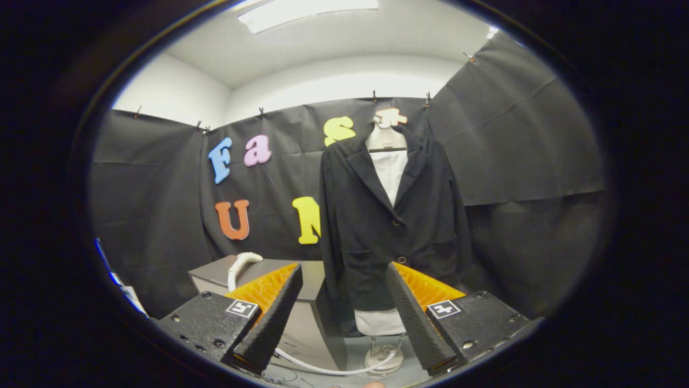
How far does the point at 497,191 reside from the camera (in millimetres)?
467

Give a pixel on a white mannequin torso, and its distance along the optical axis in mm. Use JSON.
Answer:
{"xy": [389, 161], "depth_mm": 485}

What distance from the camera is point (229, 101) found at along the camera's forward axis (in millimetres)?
1311

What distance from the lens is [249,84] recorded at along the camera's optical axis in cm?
132.4

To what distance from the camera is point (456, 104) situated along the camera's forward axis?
600mm

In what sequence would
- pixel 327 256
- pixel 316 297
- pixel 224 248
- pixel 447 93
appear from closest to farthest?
1. pixel 316 297
2. pixel 327 256
3. pixel 447 93
4. pixel 224 248

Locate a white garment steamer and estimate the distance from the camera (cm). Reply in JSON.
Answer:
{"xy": [238, 268], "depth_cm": 47.9}

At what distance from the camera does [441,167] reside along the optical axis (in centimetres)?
45.7

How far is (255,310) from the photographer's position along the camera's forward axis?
2.43 inches

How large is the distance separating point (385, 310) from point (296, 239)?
28.08 inches

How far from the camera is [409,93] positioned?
104.8 centimetres

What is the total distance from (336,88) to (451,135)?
38.60 inches

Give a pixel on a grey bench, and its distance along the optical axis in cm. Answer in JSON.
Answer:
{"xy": [214, 272], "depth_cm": 44.4}

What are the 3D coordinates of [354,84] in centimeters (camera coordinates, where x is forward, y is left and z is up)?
(113.3, -7.2, 102.2)

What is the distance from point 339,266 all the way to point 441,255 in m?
0.301

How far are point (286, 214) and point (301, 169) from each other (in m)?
0.313

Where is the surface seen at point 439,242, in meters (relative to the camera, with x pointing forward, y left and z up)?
(0.401, -0.256, -0.149)

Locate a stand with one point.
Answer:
[380, 355]

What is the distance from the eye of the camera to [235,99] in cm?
130.6

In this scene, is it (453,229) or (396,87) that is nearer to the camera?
(453,229)

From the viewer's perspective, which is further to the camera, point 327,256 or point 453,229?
point 327,256

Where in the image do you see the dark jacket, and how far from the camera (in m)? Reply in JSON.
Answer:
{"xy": [390, 226], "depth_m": 0.432}
